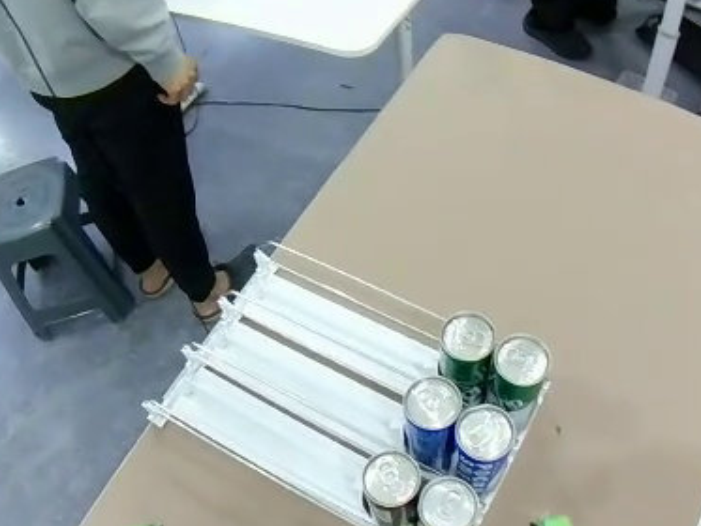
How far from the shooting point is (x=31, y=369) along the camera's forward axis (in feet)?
6.017

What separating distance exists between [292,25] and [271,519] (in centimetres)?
83.7

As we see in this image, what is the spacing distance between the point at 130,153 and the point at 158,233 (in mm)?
264

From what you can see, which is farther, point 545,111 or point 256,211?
point 256,211

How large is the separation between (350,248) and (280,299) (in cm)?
11.1

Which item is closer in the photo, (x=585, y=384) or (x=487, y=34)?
(x=585, y=384)

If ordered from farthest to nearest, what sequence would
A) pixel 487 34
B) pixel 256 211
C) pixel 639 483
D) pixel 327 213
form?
pixel 487 34 → pixel 256 211 → pixel 327 213 → pixel 639 483

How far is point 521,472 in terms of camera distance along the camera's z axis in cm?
67.1

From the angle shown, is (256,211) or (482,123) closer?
(482,123)

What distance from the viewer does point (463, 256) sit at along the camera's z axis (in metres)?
0.828

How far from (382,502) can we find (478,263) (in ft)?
1.185

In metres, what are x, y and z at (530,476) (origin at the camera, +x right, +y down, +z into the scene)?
(0.191, 0.222, 0.668)

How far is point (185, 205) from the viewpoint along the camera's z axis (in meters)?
1.492

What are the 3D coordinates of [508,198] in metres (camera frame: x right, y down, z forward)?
(0.207, -0.087, 0.873)

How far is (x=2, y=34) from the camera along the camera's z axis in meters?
1.023

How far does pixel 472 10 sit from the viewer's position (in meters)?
2.563

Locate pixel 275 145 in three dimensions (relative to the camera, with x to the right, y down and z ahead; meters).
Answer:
(-0.253, -0.399, 2.259)

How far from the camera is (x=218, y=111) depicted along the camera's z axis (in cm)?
237.4

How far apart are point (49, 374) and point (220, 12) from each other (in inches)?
46.75

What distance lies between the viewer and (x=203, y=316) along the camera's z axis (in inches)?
72.14

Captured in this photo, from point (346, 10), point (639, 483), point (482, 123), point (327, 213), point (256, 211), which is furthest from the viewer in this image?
point (256, 211)

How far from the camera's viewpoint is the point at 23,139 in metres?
2.428

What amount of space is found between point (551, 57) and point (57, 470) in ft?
7.072
